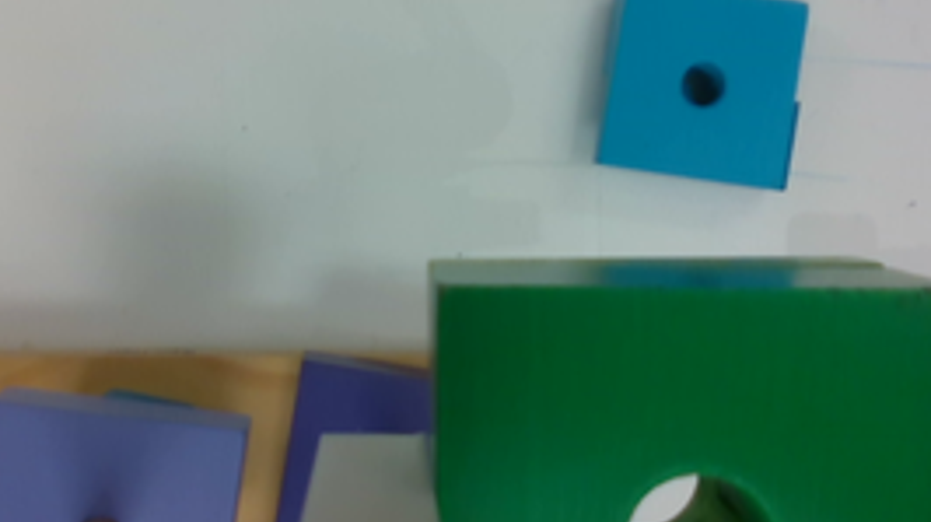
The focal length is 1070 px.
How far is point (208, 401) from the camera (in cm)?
39.2
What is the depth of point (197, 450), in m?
0.323
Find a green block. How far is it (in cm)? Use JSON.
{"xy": [792, 383], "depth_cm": 10.7}
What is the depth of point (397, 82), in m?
0.413
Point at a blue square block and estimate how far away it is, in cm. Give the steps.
Position in the image: (705, 75)
Opposite edges: (610, 70), (794, 96)
Size in the image = sqrt((794 - 610)^2 + (96 - 70)^2) = 186 px
Real size ≈ 6.8 cm
Distance from the camera = focal length * real size / size in the image = 1070 * 6.8 / 186 = 39.1 cm
